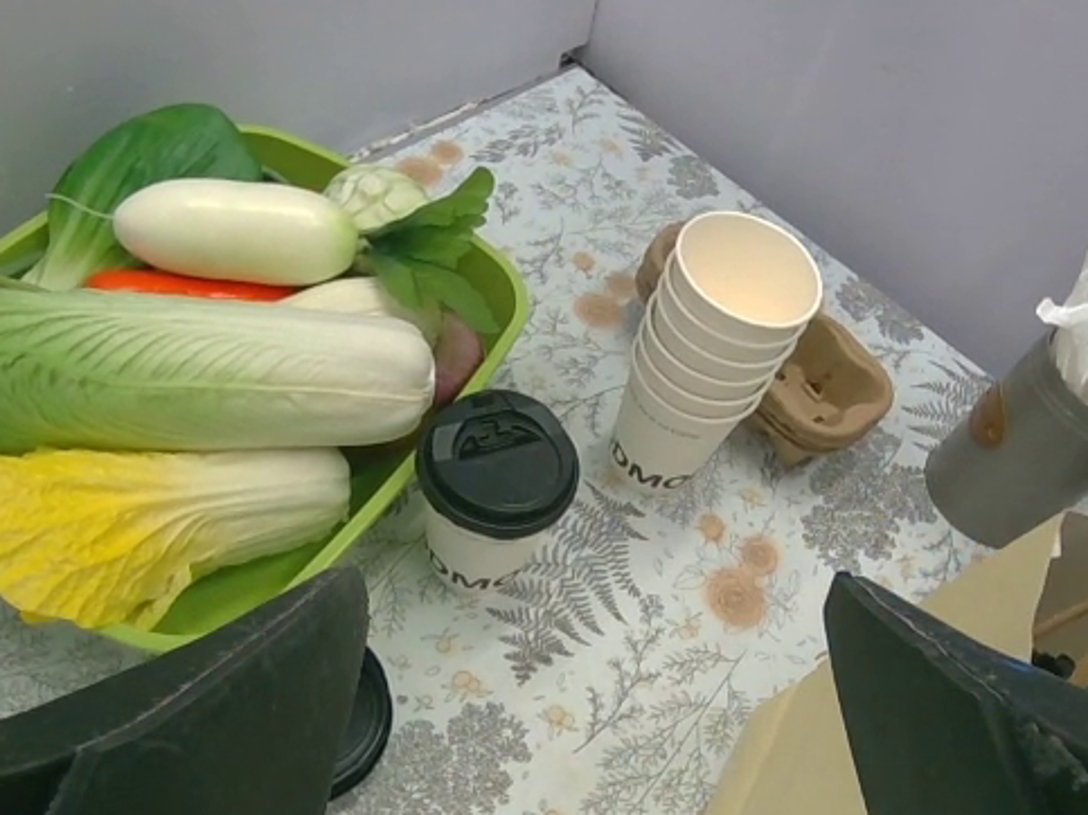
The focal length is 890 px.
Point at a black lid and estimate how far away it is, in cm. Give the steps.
Location: (498, 471)
Edges: (423, 438), (575, 489)
Size in pixels = √((575 − 423)² + (489 − 438)²) = 160 px
True size ≈ 8.6 cm
Depth = focal length × true size / size in pixels = 890 × 8.6 / 160 = 47.8 cm
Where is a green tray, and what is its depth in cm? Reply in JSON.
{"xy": [224, 595], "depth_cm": 51.3}
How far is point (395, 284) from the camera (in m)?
0.52
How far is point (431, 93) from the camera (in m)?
0.79
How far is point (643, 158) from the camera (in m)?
0.85
